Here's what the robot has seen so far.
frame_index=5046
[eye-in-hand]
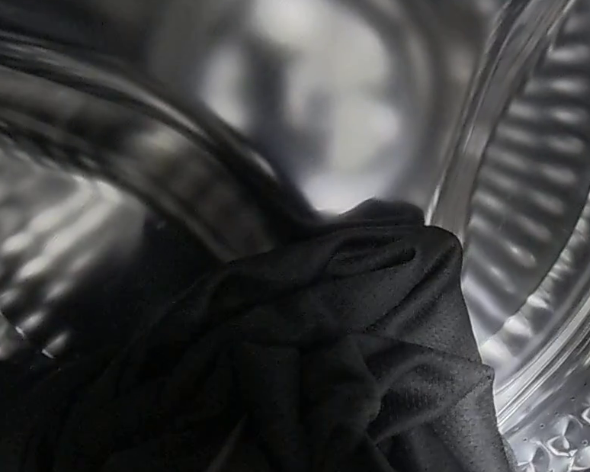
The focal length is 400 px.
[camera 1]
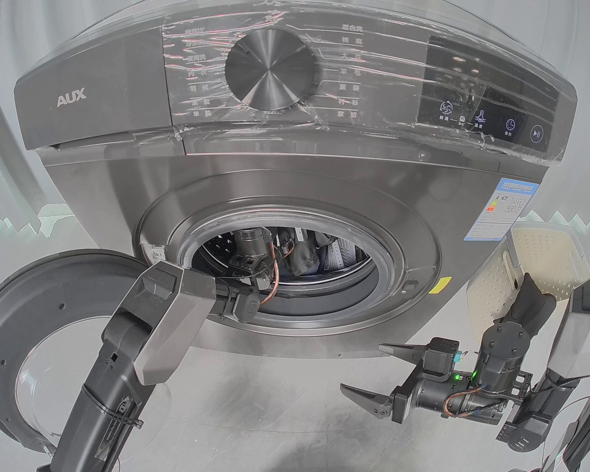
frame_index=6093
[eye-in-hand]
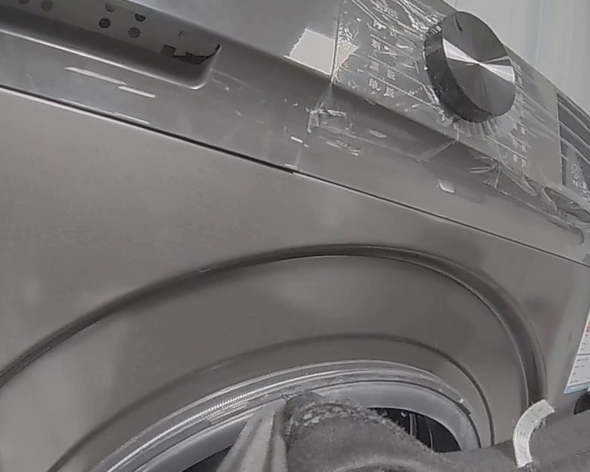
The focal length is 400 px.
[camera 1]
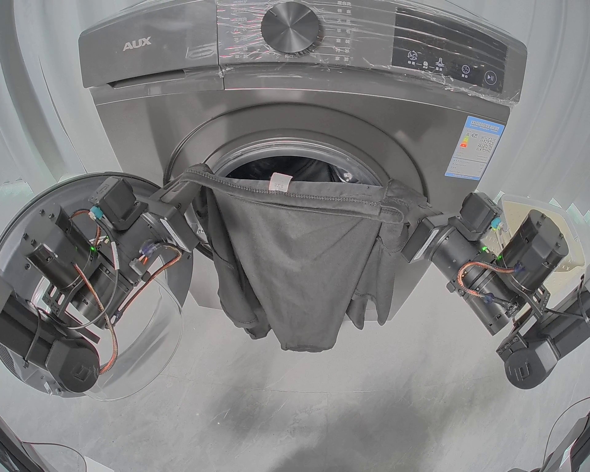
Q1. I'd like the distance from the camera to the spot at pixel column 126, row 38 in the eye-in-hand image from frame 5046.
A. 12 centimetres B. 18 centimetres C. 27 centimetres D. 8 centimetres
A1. A.

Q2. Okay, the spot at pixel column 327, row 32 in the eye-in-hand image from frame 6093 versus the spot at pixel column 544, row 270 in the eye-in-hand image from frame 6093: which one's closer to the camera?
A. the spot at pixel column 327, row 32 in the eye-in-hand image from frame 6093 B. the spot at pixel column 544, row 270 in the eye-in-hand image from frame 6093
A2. A.

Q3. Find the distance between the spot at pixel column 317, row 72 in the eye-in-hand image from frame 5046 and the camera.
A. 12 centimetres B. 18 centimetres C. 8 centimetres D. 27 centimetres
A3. A.

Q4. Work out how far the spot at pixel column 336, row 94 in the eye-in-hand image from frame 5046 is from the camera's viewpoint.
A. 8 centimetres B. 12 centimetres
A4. B.

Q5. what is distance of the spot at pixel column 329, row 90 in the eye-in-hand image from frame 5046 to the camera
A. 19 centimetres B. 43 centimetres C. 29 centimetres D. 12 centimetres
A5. D.

